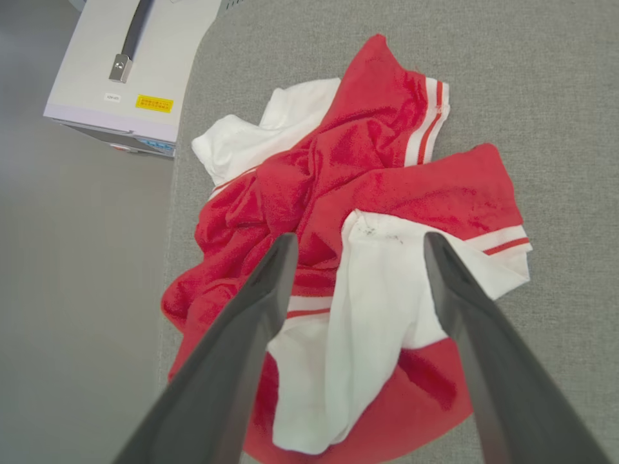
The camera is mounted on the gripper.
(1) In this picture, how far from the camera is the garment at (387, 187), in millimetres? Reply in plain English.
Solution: The range from the camera to the garment at (387, 187) is 159 mm.
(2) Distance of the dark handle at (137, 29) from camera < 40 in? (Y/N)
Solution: Y
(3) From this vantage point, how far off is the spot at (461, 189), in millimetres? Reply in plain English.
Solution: The depth of the spot at (461, 189) is 162 mm.
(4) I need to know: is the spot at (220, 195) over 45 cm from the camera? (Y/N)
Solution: N
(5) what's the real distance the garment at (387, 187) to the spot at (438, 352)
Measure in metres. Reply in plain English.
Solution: The distance from the garment at (387, 187) to the spot at (438, 352) is 0.085 m.
